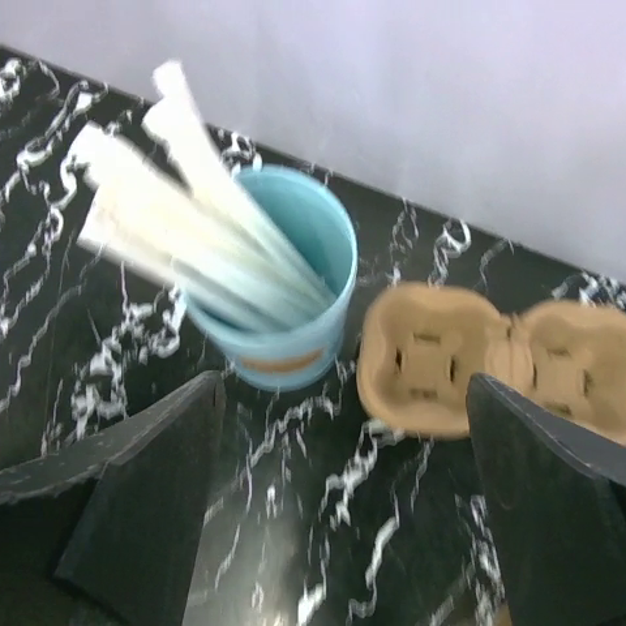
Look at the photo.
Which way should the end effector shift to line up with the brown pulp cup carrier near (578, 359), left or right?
right

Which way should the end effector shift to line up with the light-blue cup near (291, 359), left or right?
left

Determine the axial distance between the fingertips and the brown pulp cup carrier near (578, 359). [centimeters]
15.8

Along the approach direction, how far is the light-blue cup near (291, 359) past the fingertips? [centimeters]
10.5

